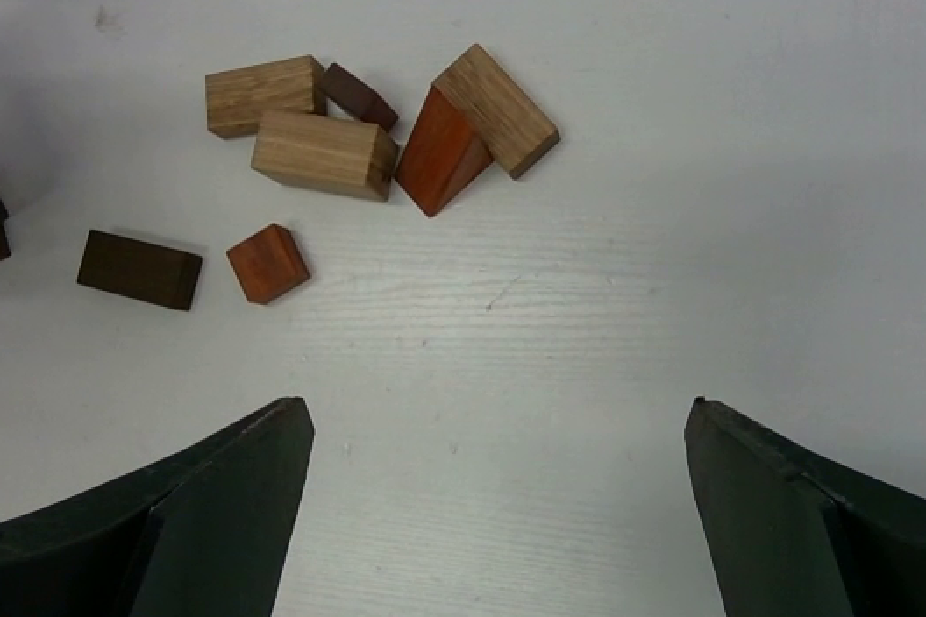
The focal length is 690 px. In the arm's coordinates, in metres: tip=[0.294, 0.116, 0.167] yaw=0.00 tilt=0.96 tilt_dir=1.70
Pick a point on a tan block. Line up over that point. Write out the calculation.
Tan block: pixel (302, 149)
Going straight down, the gripper lands at: (568, 398)
Error right in the picture ≈ -0.117 m
Error up in the picture ≈ 0.113 m
Picture right, in the arm's axes = (cos(yaw), sin(yaw)) = (cos(0.00), sin(0.00)) = (1.000, 0.000)
Picture up, in the arm's axes = (-sin(yaw), cos(yaw)) = (0.000, 1.000)
Move = error right · picture right + error up · picture up = -0.117 · (1.000, 0.000) + 0.113 · (0.000, 1.000) = (-0.117, 0.113) m
Target = tip + move = (0.294, 0.116) + (-0.117, 0.113) = (0.177, 0.229) m
Length of the move = √((-0.117)² + 0.113²) = 0.163 m
Lined up already (within 0.02 m)? 0.163 ≥ 0.02, so no
